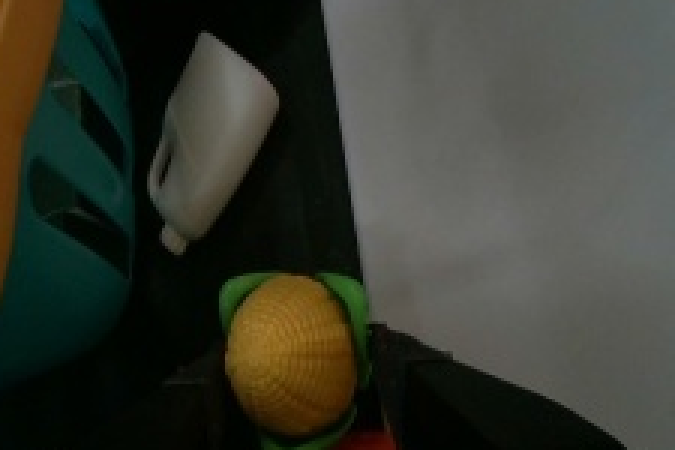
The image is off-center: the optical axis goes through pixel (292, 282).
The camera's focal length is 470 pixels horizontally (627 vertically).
Input: Estimate the camera-relative 3D coordinates of the white bottle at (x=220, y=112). Units: centimeters. Axes: x right, y up, z backward.
Output: -2.9, 5.2, -19.2
